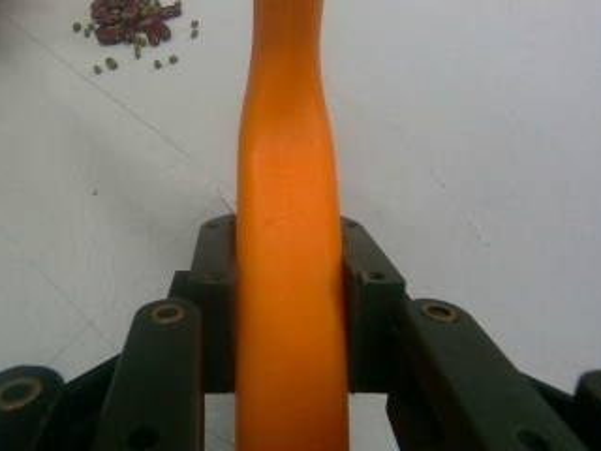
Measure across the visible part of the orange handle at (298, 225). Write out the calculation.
True span ~ 2.2 cm
Endpoints: (237, 225), (339, 225)
Apparent span = 339 - 237 = 102 px
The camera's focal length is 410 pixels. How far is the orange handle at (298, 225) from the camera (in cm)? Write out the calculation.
Depth = focal length * true span / apparent span = 410 * 2.2 / 102 = 8.8 cm
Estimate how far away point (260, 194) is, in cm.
9.0
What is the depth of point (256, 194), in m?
0.090
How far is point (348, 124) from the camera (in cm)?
22.3
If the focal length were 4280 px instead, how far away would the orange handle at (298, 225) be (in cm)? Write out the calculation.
Depth = focal length * true span / apparent span = 4280 * 2.2 / 102 = 92.3 cm
